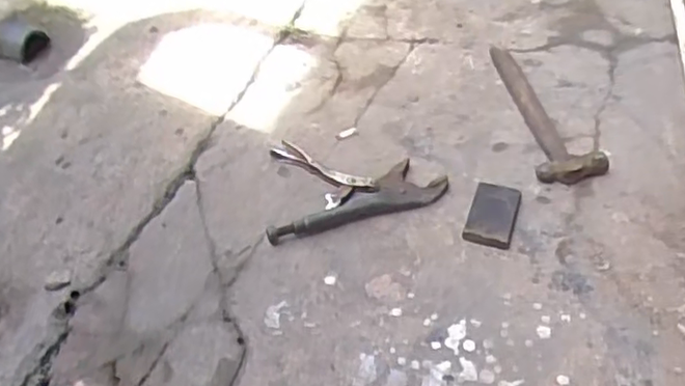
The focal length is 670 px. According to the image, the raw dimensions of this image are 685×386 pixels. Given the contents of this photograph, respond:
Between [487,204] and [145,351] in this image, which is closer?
[145,351]

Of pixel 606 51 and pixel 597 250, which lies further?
pixel 606 51

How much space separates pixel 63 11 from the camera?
1088 mm

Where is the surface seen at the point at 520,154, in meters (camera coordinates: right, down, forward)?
(0.223, -0.049, 0.842)

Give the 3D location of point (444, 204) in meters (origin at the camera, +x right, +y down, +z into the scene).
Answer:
(0.121, 0.014, 0.795)

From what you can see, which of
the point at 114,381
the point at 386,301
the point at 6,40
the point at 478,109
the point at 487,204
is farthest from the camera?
the point at 6,40

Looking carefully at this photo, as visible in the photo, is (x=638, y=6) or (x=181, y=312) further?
(x=638, y=6)

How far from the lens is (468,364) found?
642 mm

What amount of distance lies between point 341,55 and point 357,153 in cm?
20.3

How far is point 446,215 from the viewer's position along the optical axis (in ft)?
2.579

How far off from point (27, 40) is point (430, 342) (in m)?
0.748

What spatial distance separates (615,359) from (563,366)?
5.2 centimetres

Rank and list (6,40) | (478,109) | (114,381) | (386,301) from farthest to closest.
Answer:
(6,40) → (478,109) → (386,301) → (114,381)

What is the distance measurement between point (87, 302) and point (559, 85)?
0.667 meters

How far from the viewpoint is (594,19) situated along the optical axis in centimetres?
105.1

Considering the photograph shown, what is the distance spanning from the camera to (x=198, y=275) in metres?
0.711

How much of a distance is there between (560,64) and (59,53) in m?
0.742

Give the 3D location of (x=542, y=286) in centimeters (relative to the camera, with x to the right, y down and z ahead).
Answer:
(21.0, 9.9, 70.7)

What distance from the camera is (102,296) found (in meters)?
0.702

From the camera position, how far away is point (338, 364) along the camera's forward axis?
0.641 meters

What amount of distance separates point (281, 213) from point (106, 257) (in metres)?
0.199

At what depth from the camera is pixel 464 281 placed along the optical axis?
0.711 meters

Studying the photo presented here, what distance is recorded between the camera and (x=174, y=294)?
69.6 centimetres
